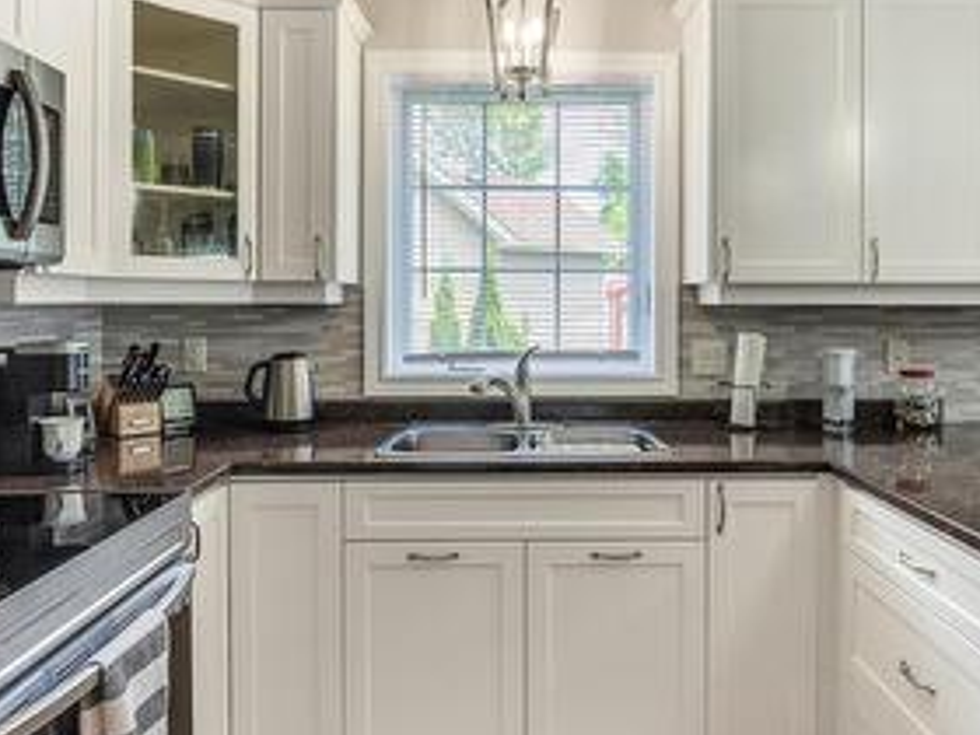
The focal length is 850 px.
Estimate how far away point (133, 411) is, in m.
2.164
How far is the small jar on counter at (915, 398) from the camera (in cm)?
246.9
